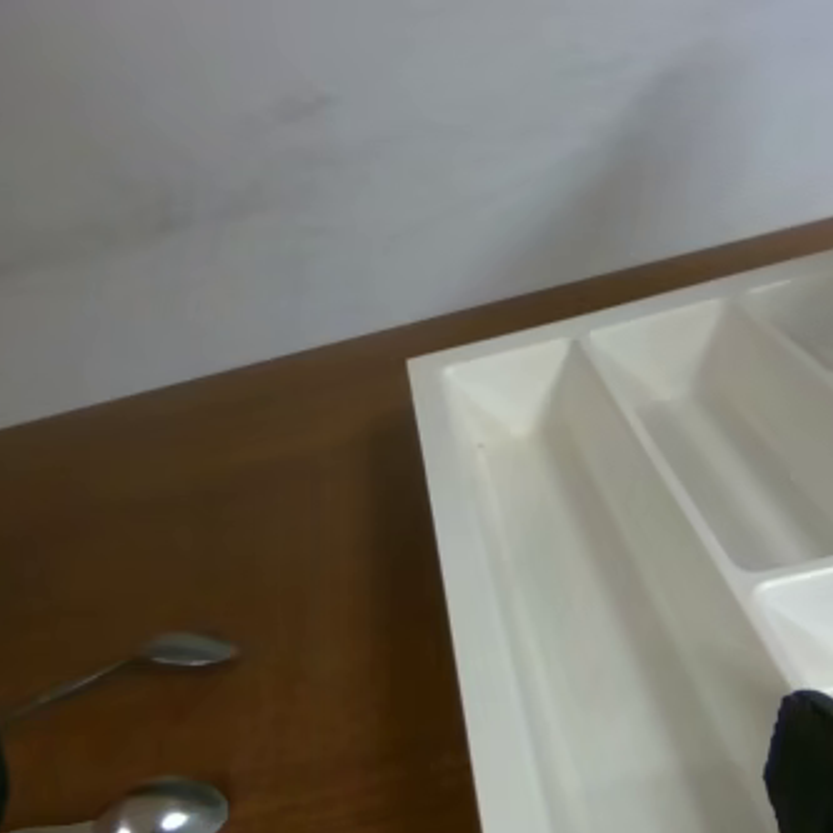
alignment move for the spoon @ (158,824)? Use inches. Roughly is fine. Count right and down as positive.
=> (-3, +7)
tcp to the spoon @ (158,824) along the approach axis, how far
Use inches. Roughly is fine.
=> 5
